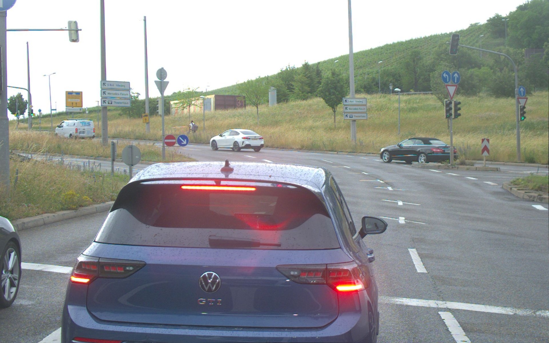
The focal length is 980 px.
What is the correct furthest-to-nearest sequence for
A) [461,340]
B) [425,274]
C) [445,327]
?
[425,274] > [445,327] > [461,340]

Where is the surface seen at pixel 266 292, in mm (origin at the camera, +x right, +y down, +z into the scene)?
(-29, 612, 4846)

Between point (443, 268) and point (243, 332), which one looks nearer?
point (243, 332)

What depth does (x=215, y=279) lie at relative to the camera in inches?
191

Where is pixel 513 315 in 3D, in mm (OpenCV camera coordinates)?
(2363, 1437, 9616)

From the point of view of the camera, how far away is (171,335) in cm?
486

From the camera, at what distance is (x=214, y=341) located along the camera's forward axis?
4.80 meters

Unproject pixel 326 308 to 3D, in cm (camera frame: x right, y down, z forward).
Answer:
(27, 69, 487)

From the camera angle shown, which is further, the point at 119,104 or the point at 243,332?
the point at 119,104

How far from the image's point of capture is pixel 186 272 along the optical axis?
4878 mm

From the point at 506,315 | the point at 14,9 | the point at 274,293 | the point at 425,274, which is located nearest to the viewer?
the point at 274,293

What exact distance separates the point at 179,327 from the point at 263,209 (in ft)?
2.45

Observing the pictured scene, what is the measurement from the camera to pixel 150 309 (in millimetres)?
4880

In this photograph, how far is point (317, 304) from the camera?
486 centimetres

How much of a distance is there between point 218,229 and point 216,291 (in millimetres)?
315

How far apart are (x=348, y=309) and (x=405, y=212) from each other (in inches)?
713

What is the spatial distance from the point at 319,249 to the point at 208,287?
587mm

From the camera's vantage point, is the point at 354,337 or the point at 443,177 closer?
the point at 354,337

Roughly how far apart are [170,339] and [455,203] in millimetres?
21111

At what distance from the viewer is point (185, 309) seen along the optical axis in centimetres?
487

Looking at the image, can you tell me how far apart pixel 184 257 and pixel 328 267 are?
0.72 metres

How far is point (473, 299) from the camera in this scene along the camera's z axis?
10614 millimetres

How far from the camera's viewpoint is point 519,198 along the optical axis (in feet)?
88.4
